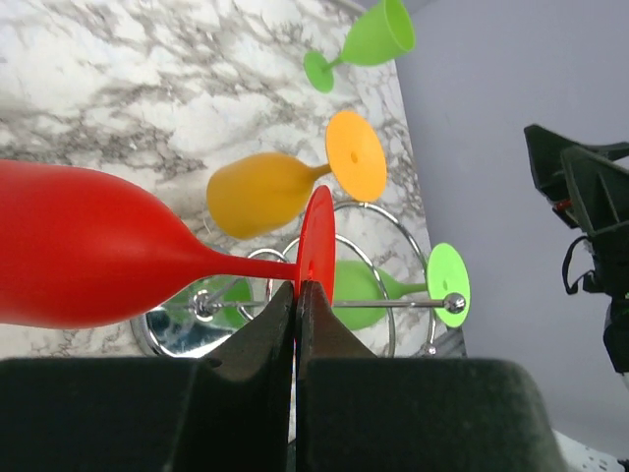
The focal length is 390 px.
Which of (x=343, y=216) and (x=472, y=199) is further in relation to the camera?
(x=472, y=199)

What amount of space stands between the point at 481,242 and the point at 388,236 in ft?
0.798

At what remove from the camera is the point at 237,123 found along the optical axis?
52.6cm

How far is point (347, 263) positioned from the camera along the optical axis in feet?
1.363

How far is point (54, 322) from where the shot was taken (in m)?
0.163

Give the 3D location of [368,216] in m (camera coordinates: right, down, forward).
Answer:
(0.093, -0.045, 0.721)

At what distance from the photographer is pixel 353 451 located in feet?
0.095

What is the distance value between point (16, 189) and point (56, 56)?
0.308 meters

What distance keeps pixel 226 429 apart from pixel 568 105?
0.872 metres

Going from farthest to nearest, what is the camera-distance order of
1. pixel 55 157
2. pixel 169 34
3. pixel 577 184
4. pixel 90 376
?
pixel 169 34
pixel 55 157
pixel 577 184
pixel 90 376

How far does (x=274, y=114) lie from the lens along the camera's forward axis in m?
0.581

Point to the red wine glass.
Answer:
(88, 258)

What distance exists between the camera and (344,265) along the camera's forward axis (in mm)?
408

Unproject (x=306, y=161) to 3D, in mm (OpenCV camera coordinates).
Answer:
(-19, -127, 617)

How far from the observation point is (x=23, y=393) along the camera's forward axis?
0.031m

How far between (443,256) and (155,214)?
0.255m

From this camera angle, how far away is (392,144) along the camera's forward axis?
0.824 meters

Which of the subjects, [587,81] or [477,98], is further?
[477,98]
